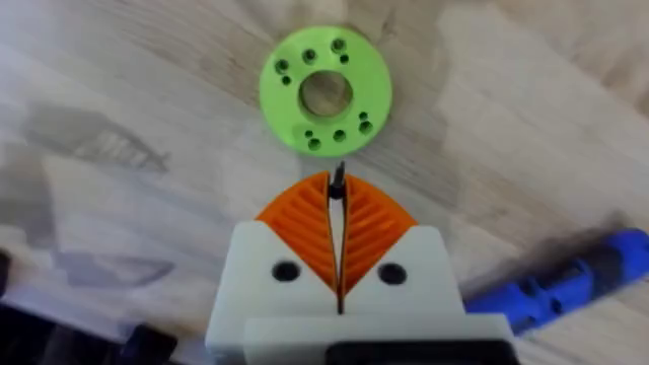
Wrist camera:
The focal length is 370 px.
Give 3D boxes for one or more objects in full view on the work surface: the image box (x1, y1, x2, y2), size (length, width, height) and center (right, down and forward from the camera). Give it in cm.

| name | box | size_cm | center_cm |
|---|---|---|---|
| green ring | [260, 26, 392, 157] | [8.9, 8.9, 2.1] | [0.1, -6.4, 26.3] |

